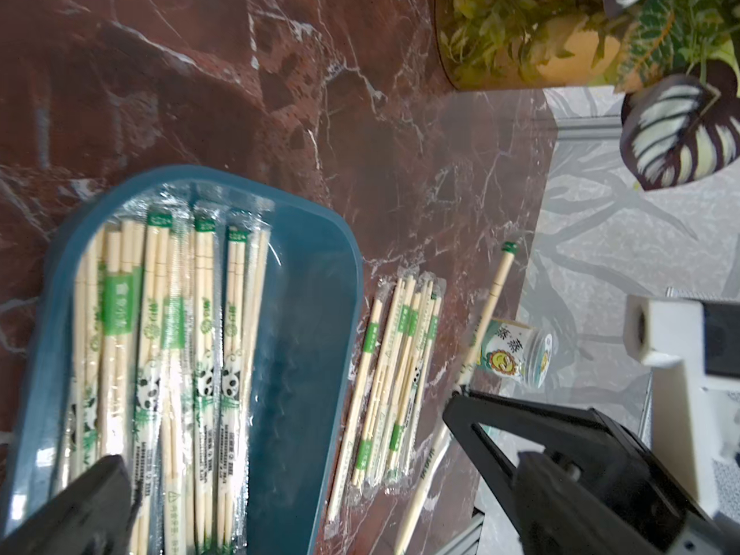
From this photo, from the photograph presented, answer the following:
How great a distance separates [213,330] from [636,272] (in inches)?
30.21

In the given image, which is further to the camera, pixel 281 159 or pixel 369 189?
pixel 369 189

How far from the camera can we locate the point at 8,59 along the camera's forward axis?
0.431ft

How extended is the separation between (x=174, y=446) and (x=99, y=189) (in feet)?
0.455

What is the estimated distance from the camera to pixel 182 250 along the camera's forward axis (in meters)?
0.197

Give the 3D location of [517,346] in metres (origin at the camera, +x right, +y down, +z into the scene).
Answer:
(0.200, 0.088, 0.584)

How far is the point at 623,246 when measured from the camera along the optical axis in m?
0.766

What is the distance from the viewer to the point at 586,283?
78.9 centimetres

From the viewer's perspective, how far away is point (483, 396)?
24.1 cm

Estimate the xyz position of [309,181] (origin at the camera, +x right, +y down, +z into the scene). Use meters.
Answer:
(-0.046, -0.067, 0.279)

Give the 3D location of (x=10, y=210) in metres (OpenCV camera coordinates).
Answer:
(-0.150, -0.026, 0.142)

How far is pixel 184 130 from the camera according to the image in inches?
7.70

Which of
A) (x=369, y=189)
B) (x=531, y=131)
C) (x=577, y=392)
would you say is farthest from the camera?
(x=577, y=392)

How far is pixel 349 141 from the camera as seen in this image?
0.306 metres

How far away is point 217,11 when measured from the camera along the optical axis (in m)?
0.197

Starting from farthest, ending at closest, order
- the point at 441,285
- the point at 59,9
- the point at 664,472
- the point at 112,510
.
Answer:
the point at 441,285, the point at 664,472, the point at 59,9, the point at 112,510

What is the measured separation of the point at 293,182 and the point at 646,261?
715 millimetres

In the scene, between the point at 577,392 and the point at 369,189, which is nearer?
the point at 369,189

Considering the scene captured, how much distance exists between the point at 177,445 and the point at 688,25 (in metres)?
0.382

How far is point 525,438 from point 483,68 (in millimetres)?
322

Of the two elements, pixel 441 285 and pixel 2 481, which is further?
pixel 441 285

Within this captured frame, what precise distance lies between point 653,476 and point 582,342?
620 mm

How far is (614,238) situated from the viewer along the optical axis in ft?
2.543
